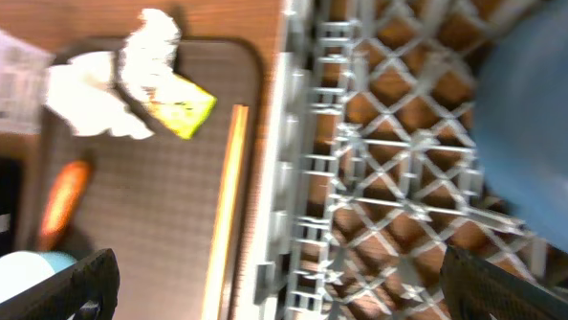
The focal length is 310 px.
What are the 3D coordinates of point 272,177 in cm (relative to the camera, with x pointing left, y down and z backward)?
(0.9, 1.3, -23.0)

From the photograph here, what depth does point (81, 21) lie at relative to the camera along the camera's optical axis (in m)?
0.419

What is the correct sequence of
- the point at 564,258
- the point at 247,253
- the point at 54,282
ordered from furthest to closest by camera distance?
1. the point at 247,253
2. the point at 564,258
3. the point at 54,282

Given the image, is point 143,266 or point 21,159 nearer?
point 143,266

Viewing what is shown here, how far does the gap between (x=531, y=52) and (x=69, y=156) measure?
0.490 m

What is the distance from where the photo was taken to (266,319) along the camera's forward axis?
0.796 ft

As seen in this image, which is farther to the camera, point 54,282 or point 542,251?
point 542,251

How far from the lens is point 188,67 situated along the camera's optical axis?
364mm

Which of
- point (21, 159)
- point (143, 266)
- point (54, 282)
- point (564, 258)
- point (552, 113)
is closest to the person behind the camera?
point (54, 282)

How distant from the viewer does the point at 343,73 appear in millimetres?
307

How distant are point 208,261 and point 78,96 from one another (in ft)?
0.848

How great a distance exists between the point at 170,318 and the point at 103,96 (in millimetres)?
274

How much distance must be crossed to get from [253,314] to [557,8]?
0.942 feet

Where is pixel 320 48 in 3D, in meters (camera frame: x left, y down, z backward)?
(-0.037, -0.111, -0.310)

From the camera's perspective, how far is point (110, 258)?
9.0 centimetres

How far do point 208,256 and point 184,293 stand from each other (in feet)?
0.176

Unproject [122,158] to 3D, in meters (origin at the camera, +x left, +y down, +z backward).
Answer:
(0.199, -0.002, -0.381)

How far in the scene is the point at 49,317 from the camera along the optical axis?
65mm

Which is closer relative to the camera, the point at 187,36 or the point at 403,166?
the point at 403,166

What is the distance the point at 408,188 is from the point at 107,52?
1.276 ft

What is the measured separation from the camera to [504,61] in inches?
8.17

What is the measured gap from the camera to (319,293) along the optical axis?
11.68 inches

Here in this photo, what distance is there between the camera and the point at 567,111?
0.177 m
